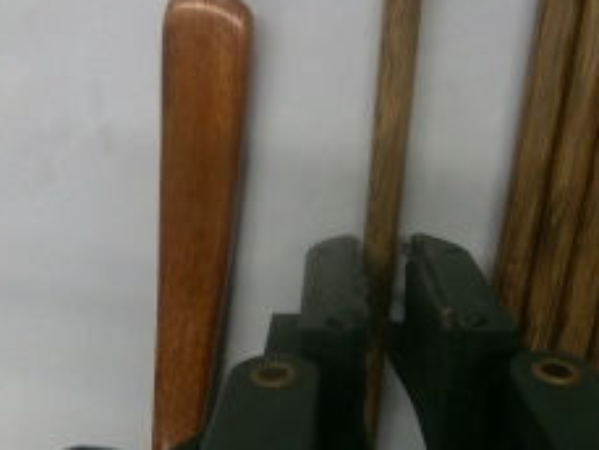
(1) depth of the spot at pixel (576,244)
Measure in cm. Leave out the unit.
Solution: 10.2
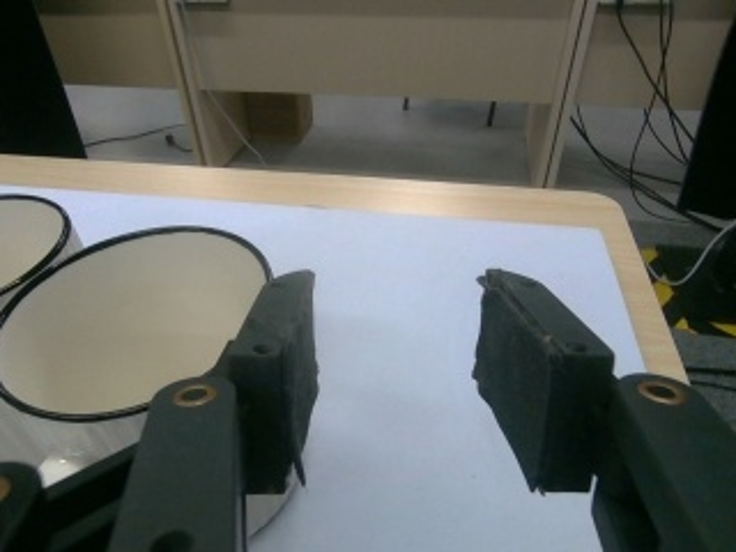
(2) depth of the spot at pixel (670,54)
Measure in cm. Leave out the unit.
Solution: 132.8
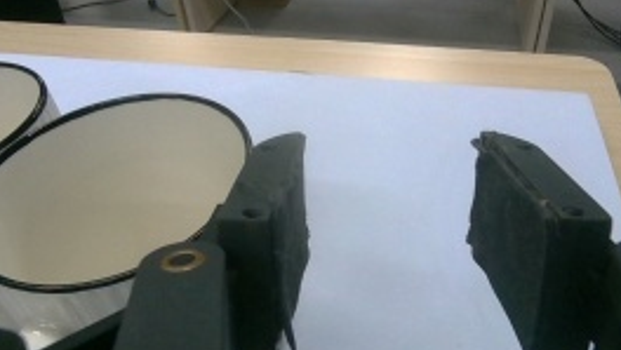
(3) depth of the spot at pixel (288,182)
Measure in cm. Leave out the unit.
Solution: 8.7
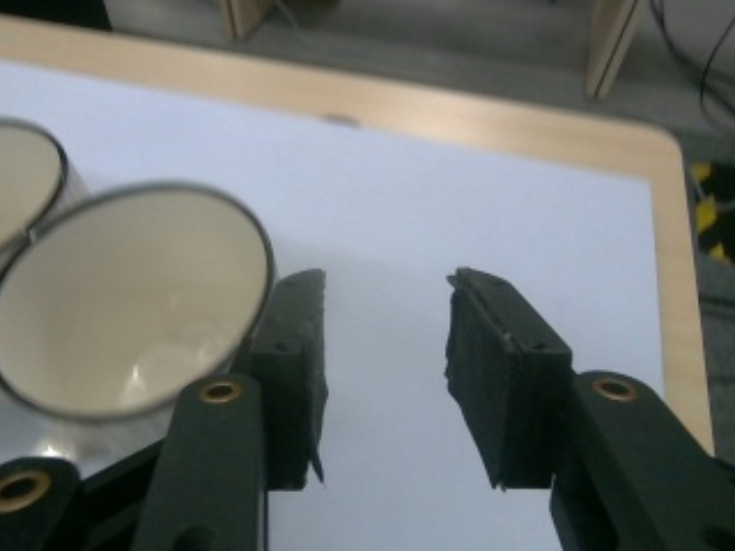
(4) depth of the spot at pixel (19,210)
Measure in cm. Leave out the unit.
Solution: 21.3
